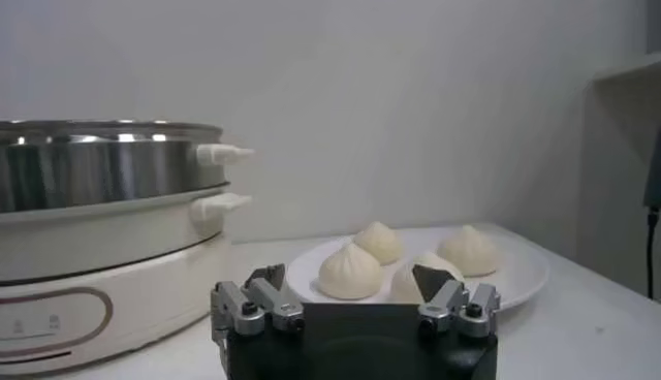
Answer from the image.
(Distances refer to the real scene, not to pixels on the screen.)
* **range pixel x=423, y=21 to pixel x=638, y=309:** 504 millimetres
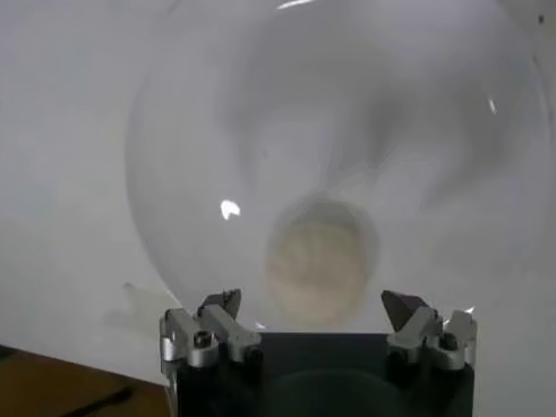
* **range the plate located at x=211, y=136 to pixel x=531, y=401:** 354 millimetres
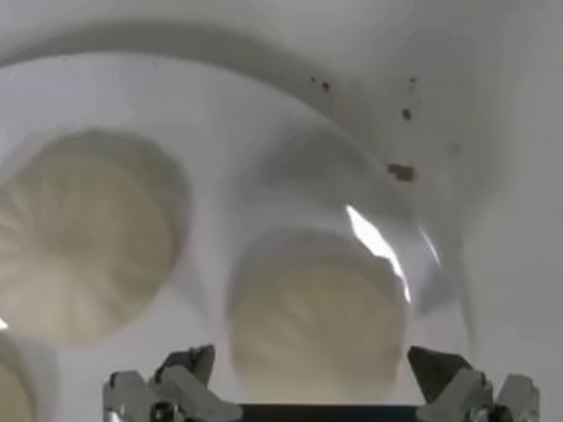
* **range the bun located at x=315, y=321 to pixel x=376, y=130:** 101 millimetres
